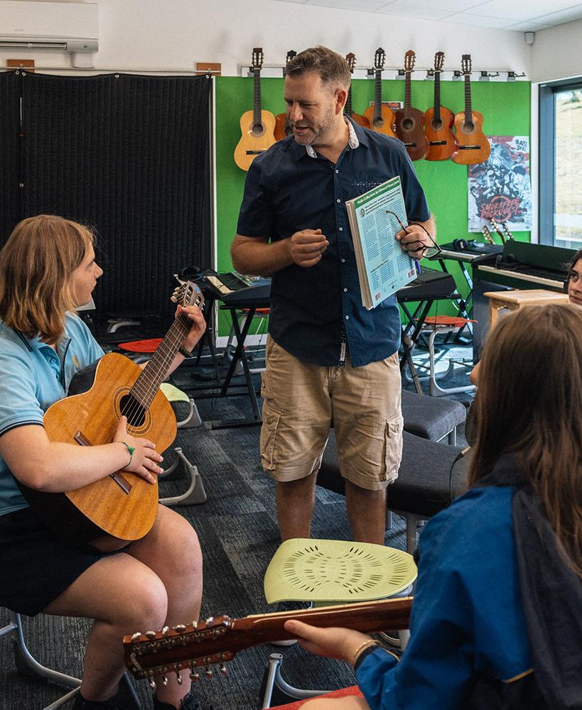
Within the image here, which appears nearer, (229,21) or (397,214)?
(397,214)

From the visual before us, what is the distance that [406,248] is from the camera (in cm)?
228

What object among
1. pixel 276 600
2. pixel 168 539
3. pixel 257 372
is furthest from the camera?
pixel 257 372

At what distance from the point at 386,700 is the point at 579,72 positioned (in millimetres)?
6571

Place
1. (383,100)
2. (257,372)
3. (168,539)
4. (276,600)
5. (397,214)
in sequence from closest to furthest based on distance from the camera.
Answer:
1. (276,600)
2. (168,539)
3. (397,214)
4. (257,372)
5. (383,100)

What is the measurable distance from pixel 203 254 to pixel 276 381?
4.22m

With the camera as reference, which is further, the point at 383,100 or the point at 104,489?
the point at 383,100

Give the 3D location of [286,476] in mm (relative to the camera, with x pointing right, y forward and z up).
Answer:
(-13, 2320, -360)

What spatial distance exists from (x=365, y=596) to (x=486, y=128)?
6.25 meters

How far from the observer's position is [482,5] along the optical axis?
20.2 ft

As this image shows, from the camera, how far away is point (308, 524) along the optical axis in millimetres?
2436

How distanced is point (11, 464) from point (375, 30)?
5921 mm

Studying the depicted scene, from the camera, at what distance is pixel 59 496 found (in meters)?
1.60

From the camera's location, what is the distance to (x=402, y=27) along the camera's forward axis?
6586 mm

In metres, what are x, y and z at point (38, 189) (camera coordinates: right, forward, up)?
(-1.87, 5.84, 1.23)

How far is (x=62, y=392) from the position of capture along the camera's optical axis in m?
1.80

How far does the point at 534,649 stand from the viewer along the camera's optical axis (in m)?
0.90

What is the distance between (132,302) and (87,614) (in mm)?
4615

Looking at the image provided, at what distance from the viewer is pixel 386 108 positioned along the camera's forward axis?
6434mm

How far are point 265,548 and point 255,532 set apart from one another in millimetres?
159

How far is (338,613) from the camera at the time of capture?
1.26 m

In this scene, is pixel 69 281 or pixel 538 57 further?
pixel 538 57

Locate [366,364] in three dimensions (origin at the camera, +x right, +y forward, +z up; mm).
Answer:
(216, 2250, -27)
